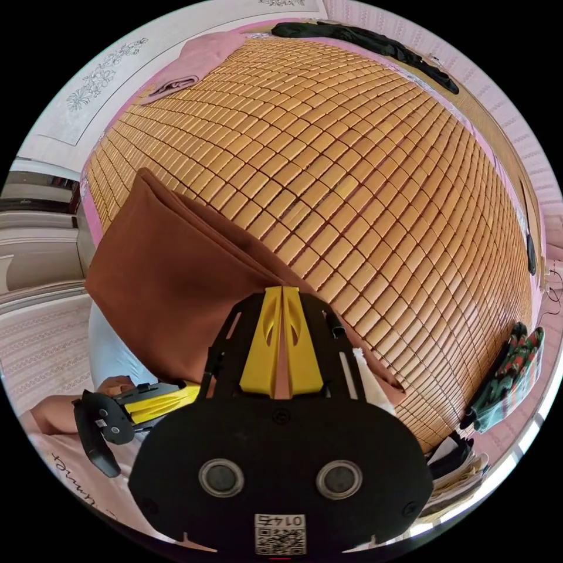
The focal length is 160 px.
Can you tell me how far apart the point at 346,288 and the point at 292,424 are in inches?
7.29

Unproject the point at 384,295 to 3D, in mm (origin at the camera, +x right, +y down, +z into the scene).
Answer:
(141, 13, 200)

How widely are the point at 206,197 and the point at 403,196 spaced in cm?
28.9

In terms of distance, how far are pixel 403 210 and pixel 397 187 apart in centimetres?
3.6

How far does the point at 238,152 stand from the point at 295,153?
8.5cm

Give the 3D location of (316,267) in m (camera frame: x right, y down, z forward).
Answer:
(0.044, -0.024, 0.203)

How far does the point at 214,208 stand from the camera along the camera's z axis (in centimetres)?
20.3

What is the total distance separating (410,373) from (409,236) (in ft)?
0.732

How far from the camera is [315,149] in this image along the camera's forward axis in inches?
7.30

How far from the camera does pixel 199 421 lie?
0.040 meters

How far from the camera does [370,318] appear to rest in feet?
0.668

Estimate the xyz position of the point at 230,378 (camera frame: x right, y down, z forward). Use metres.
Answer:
(-0.021, 0.038, 0.060)

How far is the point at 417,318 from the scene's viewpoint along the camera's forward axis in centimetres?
19.8

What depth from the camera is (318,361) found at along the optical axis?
0.068 meters

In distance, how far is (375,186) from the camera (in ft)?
0.605

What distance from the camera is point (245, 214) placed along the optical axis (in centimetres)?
20.1

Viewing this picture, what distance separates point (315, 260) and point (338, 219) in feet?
0.203

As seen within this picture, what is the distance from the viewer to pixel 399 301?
19.8 cm
